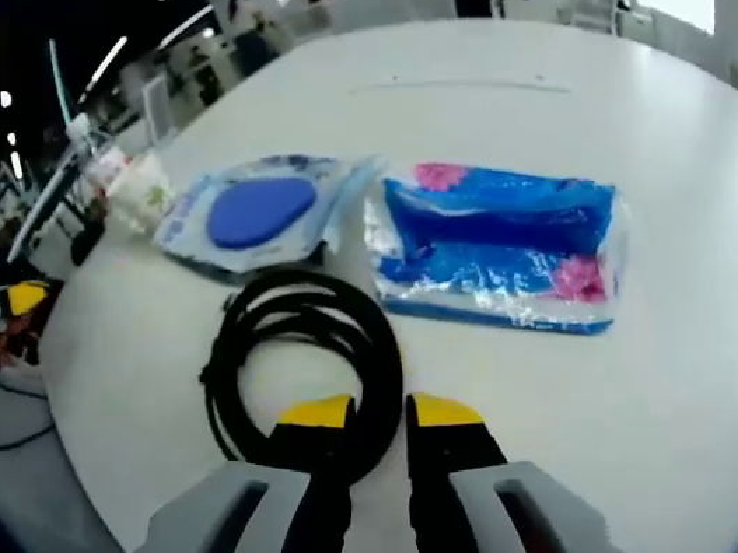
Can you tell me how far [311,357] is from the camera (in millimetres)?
147

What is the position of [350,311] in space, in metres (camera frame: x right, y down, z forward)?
(-0.009, 0.017, 0.144)

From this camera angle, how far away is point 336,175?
21.3 cm

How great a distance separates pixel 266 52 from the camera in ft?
8.259

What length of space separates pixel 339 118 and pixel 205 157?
8.38 inches

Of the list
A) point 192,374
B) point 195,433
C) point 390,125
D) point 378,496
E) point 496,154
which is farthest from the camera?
point 390,125

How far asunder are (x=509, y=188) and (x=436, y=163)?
0.222 ft

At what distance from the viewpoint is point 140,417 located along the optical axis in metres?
0.147

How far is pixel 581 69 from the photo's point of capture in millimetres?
270

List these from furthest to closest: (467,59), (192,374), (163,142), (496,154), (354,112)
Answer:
(163,142)
(467,59)
(354,112)
(496,154)
(192,374)

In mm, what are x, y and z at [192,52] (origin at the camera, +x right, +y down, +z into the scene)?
(-2428, -3010, 2626)

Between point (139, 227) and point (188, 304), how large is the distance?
193mm

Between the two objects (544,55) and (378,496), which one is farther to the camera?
(544,55)

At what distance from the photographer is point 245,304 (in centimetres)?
16.0

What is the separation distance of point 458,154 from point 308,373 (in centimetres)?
18.5

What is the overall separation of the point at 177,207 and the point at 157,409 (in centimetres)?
19.7

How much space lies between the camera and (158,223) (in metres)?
0.251

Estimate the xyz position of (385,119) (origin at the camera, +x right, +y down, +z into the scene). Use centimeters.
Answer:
(1.7, -15.7, 26.8)

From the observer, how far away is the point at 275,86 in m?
0.487

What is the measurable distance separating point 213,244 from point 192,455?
0.513 feet

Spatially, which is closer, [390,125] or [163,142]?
[390,125]

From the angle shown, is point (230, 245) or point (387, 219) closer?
point (387, 219)

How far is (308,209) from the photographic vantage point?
0.202m
